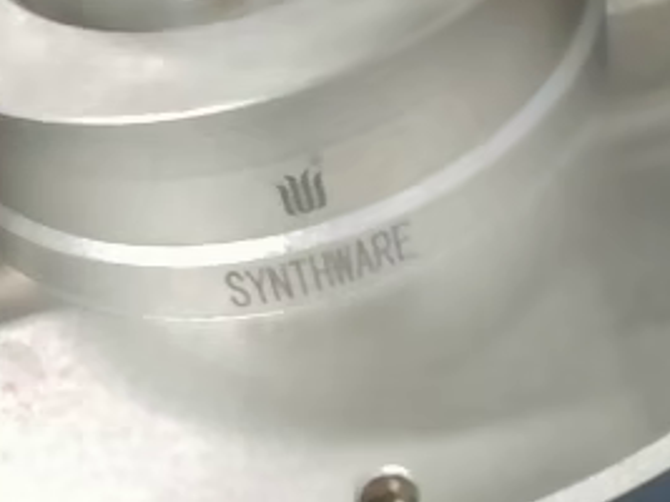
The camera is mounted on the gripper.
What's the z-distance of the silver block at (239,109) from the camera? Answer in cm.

That's 13.9 cm.

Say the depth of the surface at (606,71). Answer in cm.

That's 17.2 cm.

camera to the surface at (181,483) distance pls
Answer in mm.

Depth: 144 mm.

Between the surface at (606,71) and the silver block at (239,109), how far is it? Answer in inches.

I get 2.0 in.

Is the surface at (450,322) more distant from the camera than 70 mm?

yes

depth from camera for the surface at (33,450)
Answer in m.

Looks like 0.149 m.

